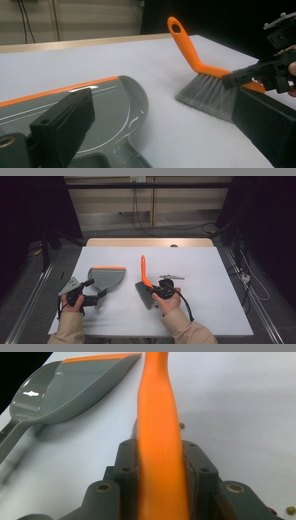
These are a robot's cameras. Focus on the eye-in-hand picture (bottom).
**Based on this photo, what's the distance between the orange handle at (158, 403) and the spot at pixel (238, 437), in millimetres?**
76 millimetres

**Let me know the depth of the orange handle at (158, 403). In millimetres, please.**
98 millimetres

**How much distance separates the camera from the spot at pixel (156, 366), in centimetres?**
10 centimetres

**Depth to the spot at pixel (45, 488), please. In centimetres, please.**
20 centimetres

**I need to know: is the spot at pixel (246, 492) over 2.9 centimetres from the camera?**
Yes

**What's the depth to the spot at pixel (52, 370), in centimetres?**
34 centimetres

